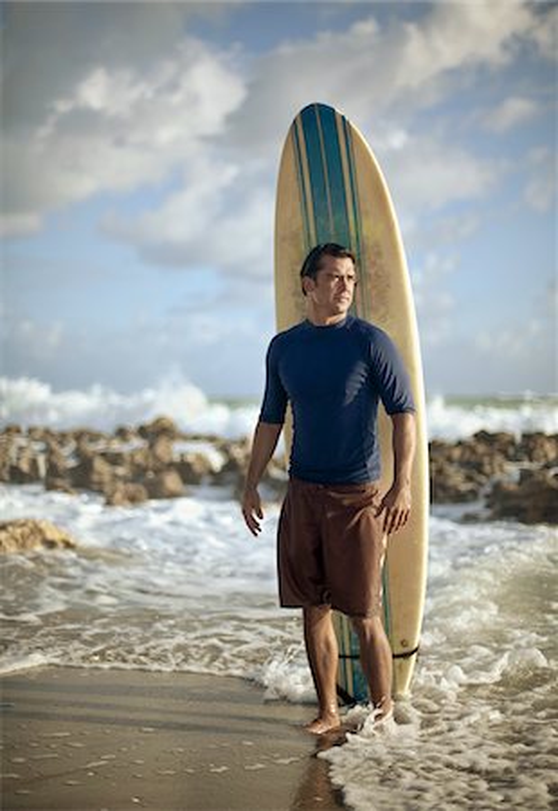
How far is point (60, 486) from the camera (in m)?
10.000
